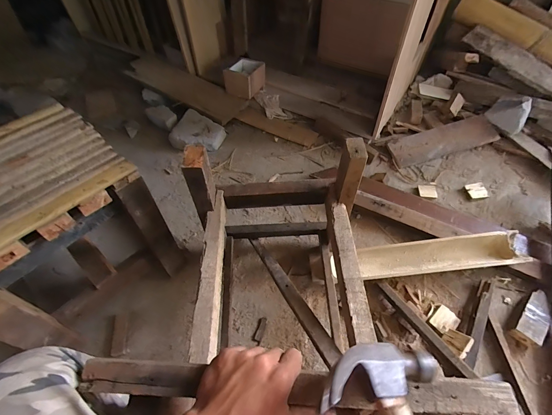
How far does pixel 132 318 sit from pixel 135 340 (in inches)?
2.14

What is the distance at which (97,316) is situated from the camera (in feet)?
2.49

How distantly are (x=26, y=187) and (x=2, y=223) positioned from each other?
95 mm

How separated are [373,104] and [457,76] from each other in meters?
0.42

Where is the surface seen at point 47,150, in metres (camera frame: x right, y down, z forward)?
(-0.503, -0.125, 0.627)

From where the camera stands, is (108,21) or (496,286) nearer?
(496,286)

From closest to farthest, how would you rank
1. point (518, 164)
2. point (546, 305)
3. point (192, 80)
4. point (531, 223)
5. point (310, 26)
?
point (546, 305) → point (531, 223) → point (518, 164) → point (310, 26) → point (192, 80)

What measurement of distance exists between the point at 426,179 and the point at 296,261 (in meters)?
0.58

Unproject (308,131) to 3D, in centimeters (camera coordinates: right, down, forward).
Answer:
(13.9, -33.0, 123.8)

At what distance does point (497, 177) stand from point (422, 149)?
0.28m

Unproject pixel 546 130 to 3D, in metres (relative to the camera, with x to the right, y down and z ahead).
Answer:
(1.011, -0.288, 1.067)

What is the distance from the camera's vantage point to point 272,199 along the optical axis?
2.283 feet

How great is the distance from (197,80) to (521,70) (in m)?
1.41

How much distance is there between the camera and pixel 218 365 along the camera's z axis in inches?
11.91

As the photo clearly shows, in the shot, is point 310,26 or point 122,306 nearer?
point 122,306

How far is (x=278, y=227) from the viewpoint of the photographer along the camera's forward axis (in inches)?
33.83

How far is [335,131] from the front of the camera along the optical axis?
1.20 m

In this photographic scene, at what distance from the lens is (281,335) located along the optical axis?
29.87 inches

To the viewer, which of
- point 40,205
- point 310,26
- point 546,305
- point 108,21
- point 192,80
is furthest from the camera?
point 108,21

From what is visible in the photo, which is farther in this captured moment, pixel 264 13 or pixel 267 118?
pixel 264 13

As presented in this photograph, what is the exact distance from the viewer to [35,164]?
602mm

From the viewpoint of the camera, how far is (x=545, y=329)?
2.308 ft

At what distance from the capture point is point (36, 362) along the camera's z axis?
0.31m
